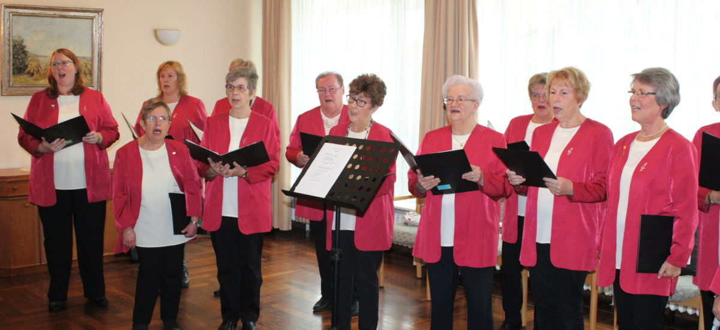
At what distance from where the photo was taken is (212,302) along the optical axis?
4.64 m

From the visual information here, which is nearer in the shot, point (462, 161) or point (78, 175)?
point (462, 161)

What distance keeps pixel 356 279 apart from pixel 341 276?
85mm

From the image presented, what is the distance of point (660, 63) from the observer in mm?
4121

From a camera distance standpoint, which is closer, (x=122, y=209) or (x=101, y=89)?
(x=122, y=209)

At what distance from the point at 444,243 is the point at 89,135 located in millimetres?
2633

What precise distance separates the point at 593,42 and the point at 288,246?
11.9ft

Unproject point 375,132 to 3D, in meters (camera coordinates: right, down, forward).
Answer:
(0.09, -0.18, 3.43)

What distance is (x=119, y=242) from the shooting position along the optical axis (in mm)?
3641

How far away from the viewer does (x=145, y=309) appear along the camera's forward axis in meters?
3.63

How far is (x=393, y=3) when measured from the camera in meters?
5.95

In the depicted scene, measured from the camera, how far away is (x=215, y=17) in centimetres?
728

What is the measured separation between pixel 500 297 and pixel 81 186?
3.19 meters

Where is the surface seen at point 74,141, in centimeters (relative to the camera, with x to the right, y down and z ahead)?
(-193, -16, 416)

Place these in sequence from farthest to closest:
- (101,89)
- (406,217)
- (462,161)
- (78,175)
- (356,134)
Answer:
(101,89) > (406,217) > (78,175) > (356,134) > (462,161)

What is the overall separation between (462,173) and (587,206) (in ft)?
2.05

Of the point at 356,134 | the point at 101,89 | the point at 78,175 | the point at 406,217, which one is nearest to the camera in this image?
the point at 356,134

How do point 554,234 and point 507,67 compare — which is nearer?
point 554,234

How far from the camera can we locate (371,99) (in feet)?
11.2

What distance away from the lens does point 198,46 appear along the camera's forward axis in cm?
716

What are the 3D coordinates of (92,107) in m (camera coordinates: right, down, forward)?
(-1.90, -0.41, 4.40)

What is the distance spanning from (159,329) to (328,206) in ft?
4.57

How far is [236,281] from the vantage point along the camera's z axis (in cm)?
370
